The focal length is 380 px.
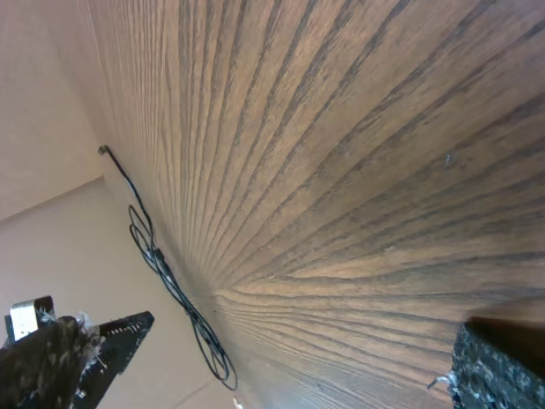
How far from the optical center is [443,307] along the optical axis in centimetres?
9.8

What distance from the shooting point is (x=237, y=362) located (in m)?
0.489

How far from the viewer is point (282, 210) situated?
0.151m

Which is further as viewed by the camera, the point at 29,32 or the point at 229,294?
the point at 29,32

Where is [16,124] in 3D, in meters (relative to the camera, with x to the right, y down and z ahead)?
(-0.398, -0.125, 0.581)

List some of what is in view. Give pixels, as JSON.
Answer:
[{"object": "cables", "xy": [159, 261]}]

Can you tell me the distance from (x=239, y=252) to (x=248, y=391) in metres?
0.389

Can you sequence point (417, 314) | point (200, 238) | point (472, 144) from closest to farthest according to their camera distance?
point (472, 144) → point (417, 314) → point (200, 238)

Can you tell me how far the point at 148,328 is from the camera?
0.472 m

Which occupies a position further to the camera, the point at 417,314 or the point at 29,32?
the point at 29,32

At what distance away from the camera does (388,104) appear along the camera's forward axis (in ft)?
0.263

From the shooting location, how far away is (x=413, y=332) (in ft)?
0.379

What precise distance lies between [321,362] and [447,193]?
0.503 ft

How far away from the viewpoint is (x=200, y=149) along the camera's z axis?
19.6 cm

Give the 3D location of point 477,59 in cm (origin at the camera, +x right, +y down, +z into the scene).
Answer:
(3.4, -2.4, 6.1)

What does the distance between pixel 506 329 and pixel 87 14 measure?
0.958 feet

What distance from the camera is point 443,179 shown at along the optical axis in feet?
0.255

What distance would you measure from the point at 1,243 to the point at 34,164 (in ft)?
1.239
